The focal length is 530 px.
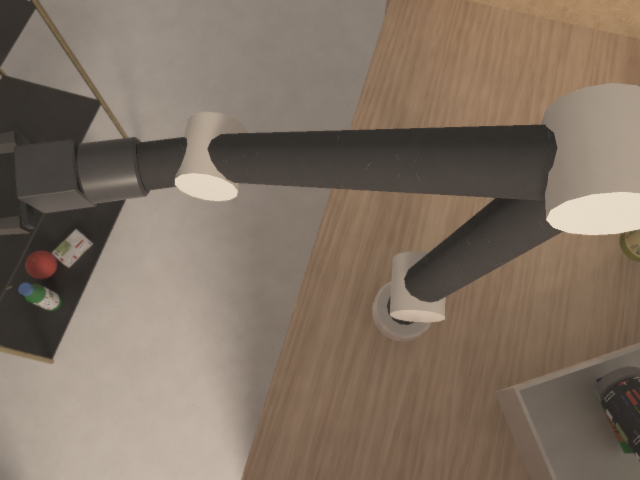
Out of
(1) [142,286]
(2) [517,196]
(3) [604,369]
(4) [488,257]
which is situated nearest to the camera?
(2) [517,196]

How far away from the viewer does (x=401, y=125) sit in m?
0.865

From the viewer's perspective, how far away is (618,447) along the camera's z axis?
69.6 cm

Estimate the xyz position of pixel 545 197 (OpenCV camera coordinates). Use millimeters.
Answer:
(140, -26, 328)

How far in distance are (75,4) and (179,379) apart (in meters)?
1.335

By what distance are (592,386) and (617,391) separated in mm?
102

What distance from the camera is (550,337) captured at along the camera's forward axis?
74.8 cm

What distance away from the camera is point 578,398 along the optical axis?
28.22 inches

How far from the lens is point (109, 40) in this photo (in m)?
1.759

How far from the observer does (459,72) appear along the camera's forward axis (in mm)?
900

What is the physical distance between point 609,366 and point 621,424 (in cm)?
13.5

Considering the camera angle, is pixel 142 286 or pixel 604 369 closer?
pixel 604 369

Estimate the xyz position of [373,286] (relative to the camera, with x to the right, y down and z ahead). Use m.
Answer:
(0.078, 0.068, 0.773)

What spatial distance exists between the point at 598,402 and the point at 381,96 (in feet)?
1.846

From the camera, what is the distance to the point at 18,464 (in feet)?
4.323

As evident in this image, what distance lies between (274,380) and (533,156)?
0.511m

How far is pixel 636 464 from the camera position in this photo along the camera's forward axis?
0.689 m

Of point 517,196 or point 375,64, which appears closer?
point 517,196

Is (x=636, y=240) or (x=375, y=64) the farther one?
(x=375, y=64)

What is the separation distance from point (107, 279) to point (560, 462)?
1219 millimetres

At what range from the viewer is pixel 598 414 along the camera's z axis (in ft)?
2.329

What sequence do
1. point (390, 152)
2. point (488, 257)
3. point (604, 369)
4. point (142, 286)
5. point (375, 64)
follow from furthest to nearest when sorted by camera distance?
1. point (142, 286)
2. point (375, 64)
3. point (604, 369)
4. point (488, 257)
5. point (390, 152)

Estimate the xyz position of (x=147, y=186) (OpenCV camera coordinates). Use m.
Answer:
(-0.174, -0.054, 0.531)
